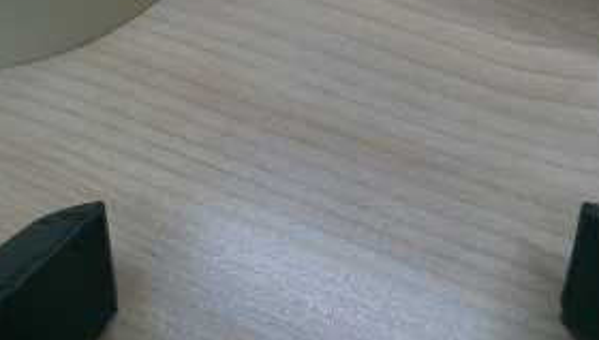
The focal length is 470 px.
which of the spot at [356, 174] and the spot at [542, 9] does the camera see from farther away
I'd go with the spot at [542, 9].
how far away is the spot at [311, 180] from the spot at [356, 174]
~0.4 inches
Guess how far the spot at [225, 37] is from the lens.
Looks like 5.2 inches.
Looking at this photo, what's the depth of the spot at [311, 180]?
Its depth is about 4.4 inches.
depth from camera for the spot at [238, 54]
Its depth is about 5.1 inches.
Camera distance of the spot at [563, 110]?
4.7 inches, roughly.
